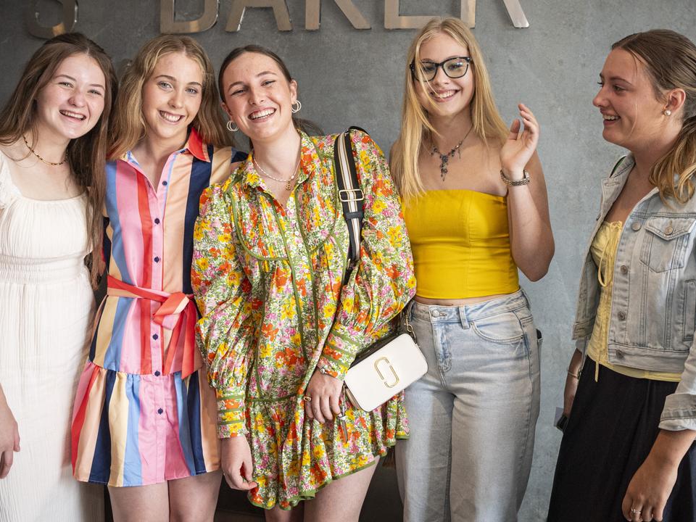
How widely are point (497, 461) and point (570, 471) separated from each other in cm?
22

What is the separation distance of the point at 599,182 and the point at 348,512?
1.76 metres

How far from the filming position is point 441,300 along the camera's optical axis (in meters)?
2.02

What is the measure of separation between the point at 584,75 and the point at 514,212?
1.10 meters

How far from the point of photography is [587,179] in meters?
2.72

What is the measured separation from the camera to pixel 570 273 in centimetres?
279

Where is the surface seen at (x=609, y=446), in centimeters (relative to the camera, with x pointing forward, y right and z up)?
(170, 73, -51)

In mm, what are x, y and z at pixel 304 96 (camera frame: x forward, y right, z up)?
(2949, -202, 776)

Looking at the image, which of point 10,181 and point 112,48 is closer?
point 10,181

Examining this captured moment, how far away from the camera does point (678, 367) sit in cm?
158

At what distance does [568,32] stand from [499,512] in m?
1.97

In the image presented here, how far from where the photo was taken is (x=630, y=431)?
1646 millimetres

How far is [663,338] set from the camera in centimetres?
159

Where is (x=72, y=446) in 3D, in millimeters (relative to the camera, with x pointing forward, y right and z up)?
(2171, -945, -636)

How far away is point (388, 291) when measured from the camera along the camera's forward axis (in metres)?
1.92

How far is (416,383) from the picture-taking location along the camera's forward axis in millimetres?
2054

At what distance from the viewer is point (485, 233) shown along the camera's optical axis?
6.54ft

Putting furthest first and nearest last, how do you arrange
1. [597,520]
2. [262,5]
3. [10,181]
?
[262,5] → [10,181] → [597,520]

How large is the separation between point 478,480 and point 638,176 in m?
1.05

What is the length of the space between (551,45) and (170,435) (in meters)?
2.19

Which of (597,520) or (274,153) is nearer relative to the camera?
(597,520)

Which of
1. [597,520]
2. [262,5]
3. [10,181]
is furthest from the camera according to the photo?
[262,5]

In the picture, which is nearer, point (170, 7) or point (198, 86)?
point (198, 86)
